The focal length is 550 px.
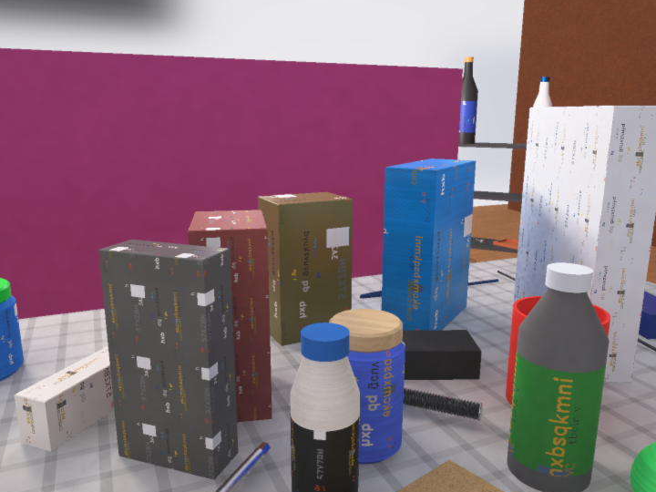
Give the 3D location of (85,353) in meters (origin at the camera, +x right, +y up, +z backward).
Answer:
(-0.275, -0.121, -0.629)

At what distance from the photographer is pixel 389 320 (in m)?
0.429

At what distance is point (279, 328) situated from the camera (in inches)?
25.46

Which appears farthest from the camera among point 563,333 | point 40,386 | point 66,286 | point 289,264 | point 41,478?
point 66,286

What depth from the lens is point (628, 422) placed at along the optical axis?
0.487m

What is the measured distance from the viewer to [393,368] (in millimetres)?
411

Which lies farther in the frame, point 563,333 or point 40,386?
point 40,386

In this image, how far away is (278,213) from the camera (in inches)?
24.06

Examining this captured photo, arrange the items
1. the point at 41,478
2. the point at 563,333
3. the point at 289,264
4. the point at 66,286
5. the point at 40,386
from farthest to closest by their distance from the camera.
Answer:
the point at 66,286 > the point at 289,264 > the point at 40,386 > the point at 41,478 > the point at 563,333

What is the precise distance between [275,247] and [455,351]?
228 mm

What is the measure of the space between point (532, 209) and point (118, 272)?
0.489 metres

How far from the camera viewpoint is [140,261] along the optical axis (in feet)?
1.278

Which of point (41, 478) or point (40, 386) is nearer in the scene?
point (41, 478)

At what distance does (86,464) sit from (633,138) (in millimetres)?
543

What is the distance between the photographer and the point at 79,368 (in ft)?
1.613

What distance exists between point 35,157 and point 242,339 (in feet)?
2.432

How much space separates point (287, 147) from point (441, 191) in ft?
2.020

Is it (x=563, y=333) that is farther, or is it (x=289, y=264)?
(x=289, y=264)

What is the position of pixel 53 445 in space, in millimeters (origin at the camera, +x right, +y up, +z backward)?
(-221, -160, -446)

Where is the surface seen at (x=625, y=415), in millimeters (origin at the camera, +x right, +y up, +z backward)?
(271, -154, -499)

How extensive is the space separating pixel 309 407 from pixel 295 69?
0.949 m

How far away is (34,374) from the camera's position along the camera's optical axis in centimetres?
57.7

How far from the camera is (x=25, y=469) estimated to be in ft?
1.392
